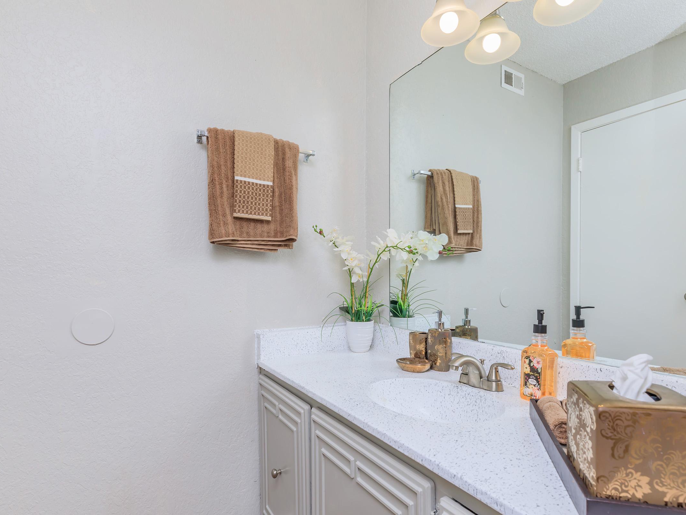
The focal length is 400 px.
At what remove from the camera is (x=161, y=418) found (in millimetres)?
1344

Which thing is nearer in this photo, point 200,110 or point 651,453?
point 651,453

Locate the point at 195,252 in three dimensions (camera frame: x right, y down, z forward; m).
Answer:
(-0.52, -0.02, 1.40)

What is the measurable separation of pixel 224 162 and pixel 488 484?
3.92 ft

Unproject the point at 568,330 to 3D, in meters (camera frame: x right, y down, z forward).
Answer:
(0.59, 0.19, 1.03)

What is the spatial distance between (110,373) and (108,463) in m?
0.28

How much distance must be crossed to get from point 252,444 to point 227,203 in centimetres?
91

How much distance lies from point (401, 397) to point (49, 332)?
1.06 m

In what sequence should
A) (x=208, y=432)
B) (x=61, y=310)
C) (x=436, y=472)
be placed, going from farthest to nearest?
1. (x=208, y=432)
2. (x=61, y=310)
3. (x=436, y=472)

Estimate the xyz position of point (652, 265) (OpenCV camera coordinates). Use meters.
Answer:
(0.69, 0.02, 0.87)

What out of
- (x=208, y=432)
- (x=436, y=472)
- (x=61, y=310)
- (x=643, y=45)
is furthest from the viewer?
(x=208, y=432)

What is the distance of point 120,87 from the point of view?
1292 millimetres

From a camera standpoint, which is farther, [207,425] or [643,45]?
[207,425]

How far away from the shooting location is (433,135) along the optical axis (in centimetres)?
148

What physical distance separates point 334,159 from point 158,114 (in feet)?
2.29

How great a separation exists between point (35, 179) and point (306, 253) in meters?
0.91

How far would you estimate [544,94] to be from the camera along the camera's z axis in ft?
3.60

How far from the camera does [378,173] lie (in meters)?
1.73

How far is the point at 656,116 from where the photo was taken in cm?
86

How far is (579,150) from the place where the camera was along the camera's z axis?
1.00 metres

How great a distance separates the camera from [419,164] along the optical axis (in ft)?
5.00

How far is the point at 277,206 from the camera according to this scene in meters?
1.46

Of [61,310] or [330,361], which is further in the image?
[330,361]
